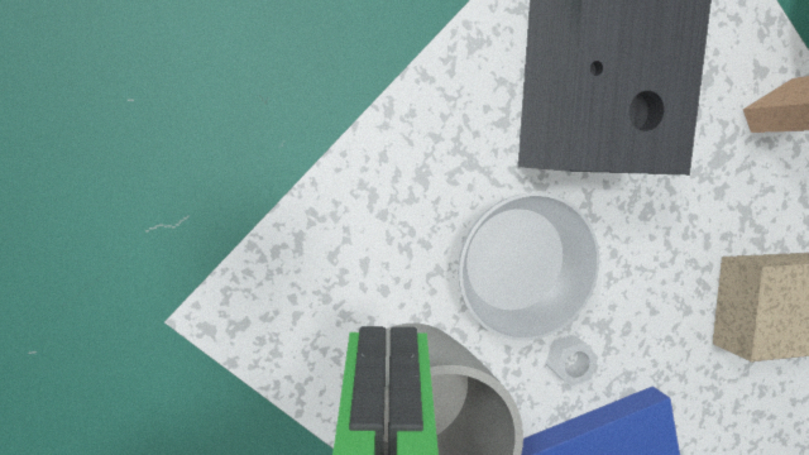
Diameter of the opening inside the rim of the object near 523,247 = 0.061 m
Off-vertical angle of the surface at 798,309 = 90 degrees
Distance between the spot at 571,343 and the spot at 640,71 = 0.121 m
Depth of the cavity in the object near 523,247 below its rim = 0.015 m
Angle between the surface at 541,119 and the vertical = 0 degrees
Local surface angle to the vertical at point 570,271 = 34 degrees
